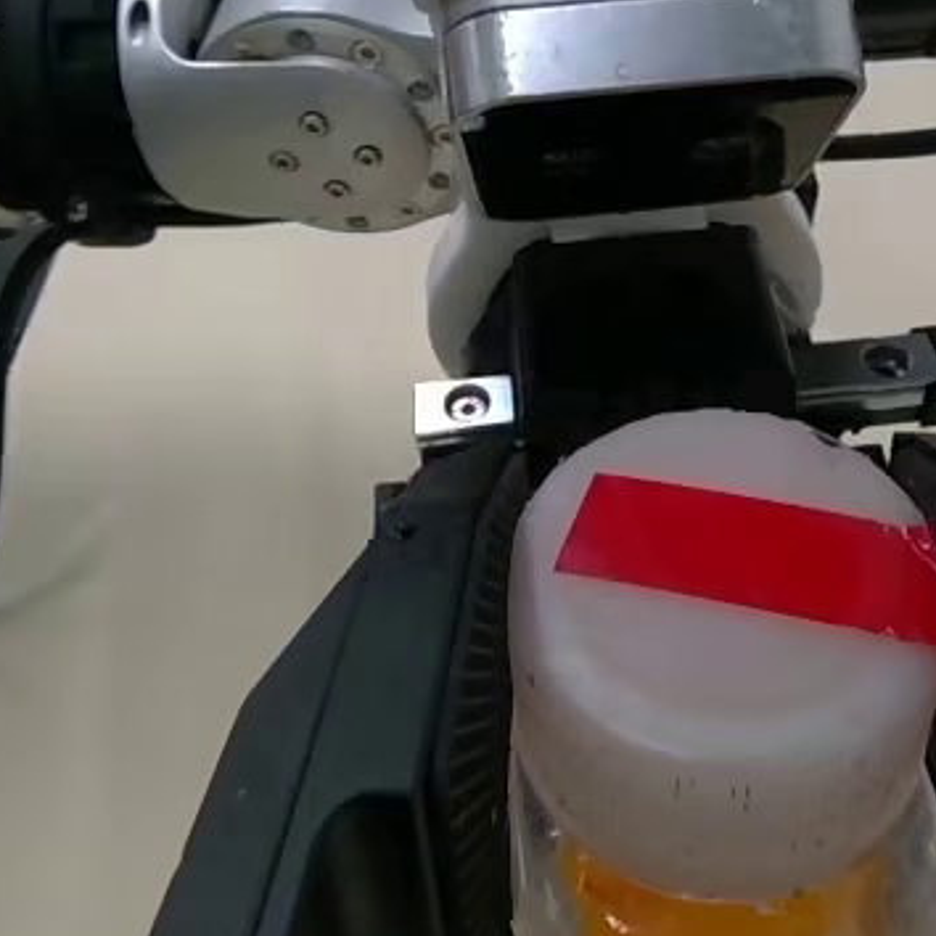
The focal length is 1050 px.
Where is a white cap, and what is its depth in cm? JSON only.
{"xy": [728, 746], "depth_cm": 7.5}
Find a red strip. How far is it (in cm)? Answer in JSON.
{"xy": [773, 556], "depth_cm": 8.4}
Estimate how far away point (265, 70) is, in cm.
19.3
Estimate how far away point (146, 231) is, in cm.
24.4
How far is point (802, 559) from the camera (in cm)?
8.3
